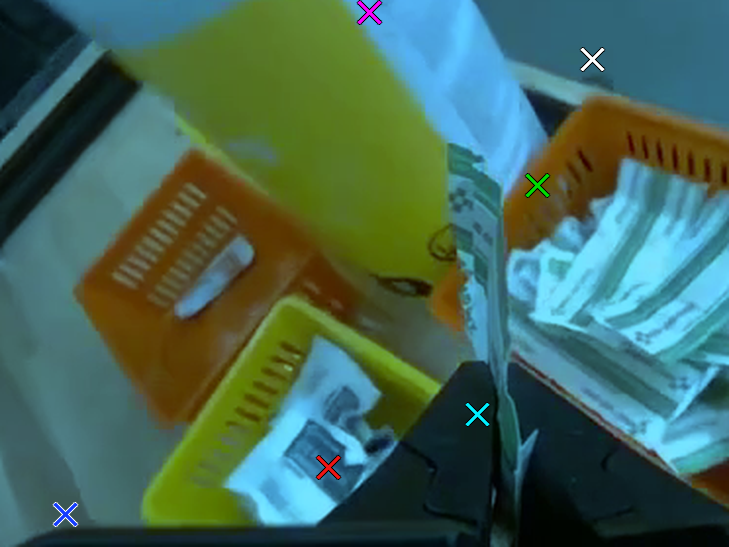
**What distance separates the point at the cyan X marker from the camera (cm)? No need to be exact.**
8cm

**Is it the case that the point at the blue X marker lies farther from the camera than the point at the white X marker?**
No

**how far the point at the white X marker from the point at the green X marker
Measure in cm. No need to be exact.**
133cm

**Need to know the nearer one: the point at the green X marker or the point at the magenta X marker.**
The point at the magenta X marker

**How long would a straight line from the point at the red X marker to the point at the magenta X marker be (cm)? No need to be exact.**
17cm

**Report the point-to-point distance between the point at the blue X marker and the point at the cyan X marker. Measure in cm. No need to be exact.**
39cm

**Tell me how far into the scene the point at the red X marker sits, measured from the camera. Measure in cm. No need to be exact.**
26cm

